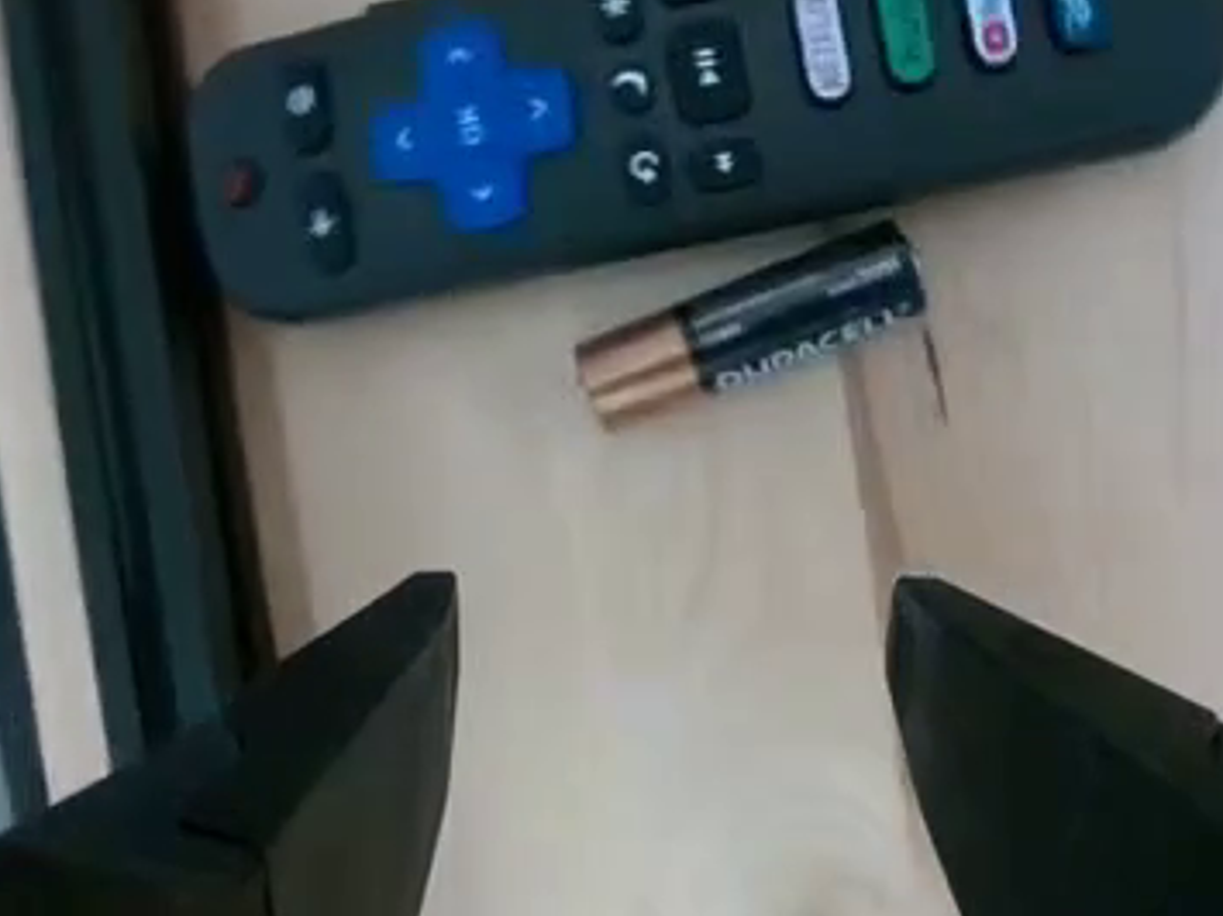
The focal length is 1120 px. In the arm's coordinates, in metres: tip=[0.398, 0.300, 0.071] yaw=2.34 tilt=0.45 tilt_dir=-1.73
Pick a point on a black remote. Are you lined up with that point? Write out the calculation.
Black remote: pixel (718, 74)
Going straight down, the gripper lands at: (748, 557)
Gap right in the image ~ -0.001 m
Gap up in the image ~ 0.065 m
Image right, in the arm's axes = (cos(yaw), sin(yaw)) = (cos(2.34), sin(2.34)) = (-0.696, 0.718)
Image up, in the arm's axes = (-sin(yaw), cos(yaw)) = (-0.718, -0.696)
Move = gap right * image right + gap up * image up = -0.001 * (-0.696, 0.718) + 0.065 * (-0.718, -0.696) = (-0.046, -0.046) m
Target = tip + move = (0.398, 0.300) + (-0.046, -0.046) = (0.352, 0.254) m
Distance to move = sqrt((-0.046)**2 + (-0.046)**2) = 0.065 m
Lined up (within 0.02 m)? 0.065 >= 0.02, so no
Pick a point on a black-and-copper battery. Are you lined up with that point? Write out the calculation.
Black-and-copper battery: pixel (752, 328)
Going straight down, the gripper lands at: (748, 557)
Gap right in the image ~ 0.002 m
Gap up in the image ~ 0.033 m
Image right, in the arm's axes = (cos(yaw), sin(yaw)) = (cos(2.34), sin(2.34)) = (-0.696, 0.718)
Image up, in the arm's axes = (-sin(yaw), cos(yaw)) = (-0.718, -0.696)
Move = gap right * image right + gap up * image up = 0.002 * (-0.696, 0.718) + 0.033 * (-0.718, -0.696) = (-0.025, -0.022) m
Target = tip + move = (0.398, 0.300) + (-0.025, -0.022) = (0.373, 0.278) m
Distance to move = sqrt((-0.025)**2 + (-0.022)**2) = 0.033 m
Lined up (within 0.02 m)? 0.033 >= 0.02, so no
